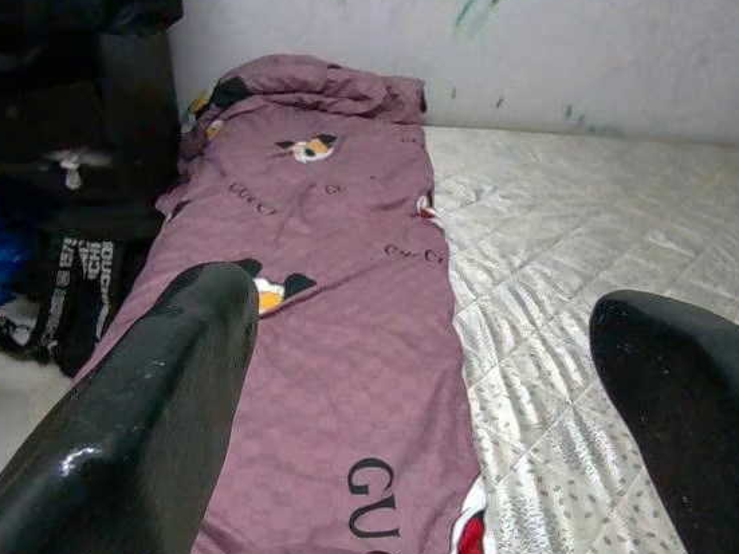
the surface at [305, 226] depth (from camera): 33 inches
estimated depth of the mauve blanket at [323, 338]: 25 inches
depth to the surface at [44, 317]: 41 inches
